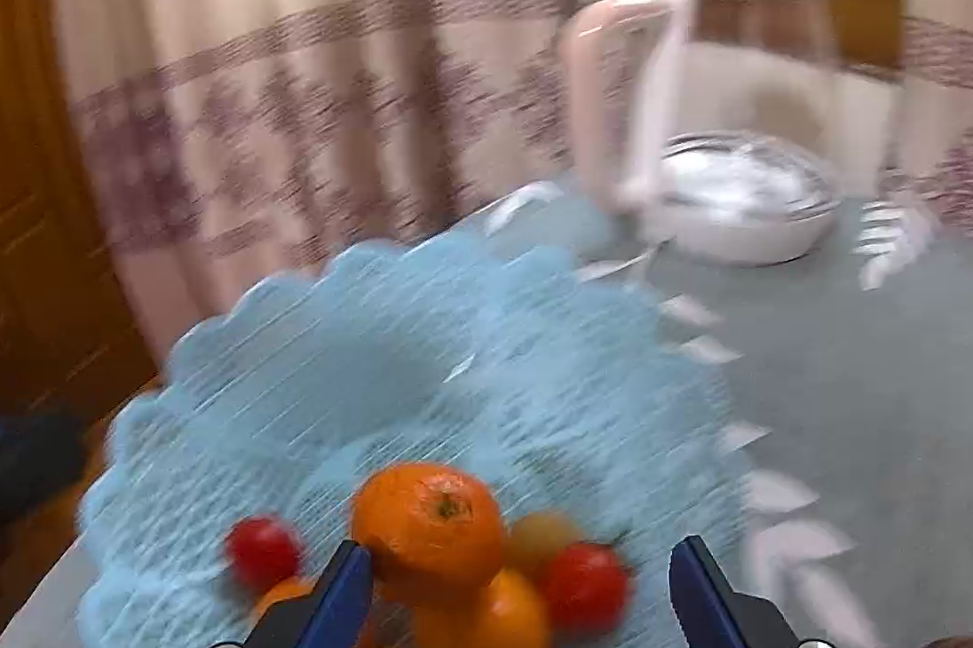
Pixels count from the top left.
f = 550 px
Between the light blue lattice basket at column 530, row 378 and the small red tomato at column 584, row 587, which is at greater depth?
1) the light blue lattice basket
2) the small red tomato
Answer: 1)
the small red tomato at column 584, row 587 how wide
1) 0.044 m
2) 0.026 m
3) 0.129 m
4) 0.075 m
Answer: 2)
